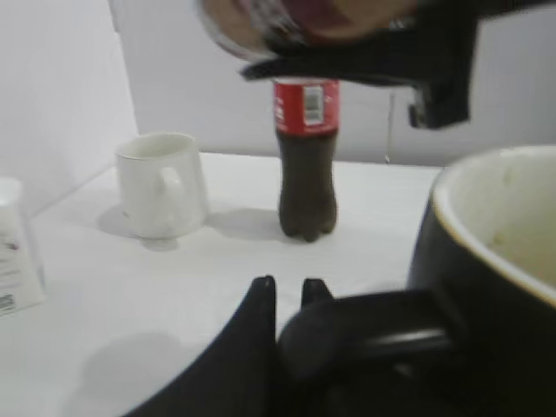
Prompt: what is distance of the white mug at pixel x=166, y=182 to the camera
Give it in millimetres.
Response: 407 mm.

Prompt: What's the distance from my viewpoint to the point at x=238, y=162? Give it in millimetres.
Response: 642 mm.

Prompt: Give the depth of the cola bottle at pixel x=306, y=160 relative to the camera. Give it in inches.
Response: 15.8 in.

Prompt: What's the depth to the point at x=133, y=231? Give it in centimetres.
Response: 45.5 cm.

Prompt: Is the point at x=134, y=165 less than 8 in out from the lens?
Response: Nope.

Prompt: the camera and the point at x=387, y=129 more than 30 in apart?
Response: Nope.

